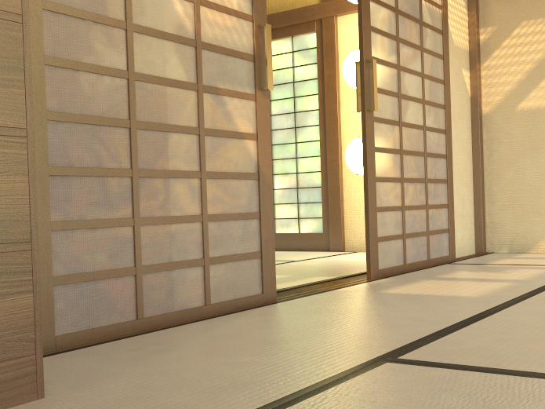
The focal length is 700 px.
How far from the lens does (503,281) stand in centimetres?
367

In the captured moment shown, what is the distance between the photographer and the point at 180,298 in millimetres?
2791

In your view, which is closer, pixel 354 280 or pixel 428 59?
pixel 354 280

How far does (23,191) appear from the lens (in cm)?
169

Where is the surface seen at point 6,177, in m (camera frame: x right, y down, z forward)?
(-0.62, -0.06, 1.66)

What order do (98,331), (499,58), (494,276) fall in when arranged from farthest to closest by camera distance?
(499,58), (494,276), (98,331)

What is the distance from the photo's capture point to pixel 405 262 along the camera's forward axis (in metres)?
4.42

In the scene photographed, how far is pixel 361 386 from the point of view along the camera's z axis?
1.67 metres

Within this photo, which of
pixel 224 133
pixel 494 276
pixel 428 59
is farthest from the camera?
pixel 428 59

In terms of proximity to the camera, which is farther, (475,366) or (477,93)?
(477,93)

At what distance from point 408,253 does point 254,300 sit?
165cm

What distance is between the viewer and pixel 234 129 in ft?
10.1

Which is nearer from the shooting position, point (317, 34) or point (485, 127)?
point (485, 127)

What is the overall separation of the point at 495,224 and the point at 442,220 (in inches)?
40.2

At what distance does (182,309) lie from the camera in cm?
280

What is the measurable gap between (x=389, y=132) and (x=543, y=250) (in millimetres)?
2063

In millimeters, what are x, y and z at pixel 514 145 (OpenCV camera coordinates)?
(1995, -485, 5629)

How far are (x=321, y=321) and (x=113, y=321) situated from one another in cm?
76

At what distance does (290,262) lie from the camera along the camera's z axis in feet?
18.0

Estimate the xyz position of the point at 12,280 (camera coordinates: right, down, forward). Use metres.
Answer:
(-0.60, 0.18, 1.66)

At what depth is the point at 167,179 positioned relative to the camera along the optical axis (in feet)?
9.03

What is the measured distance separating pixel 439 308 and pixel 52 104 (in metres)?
1.67

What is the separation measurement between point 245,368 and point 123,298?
794mm
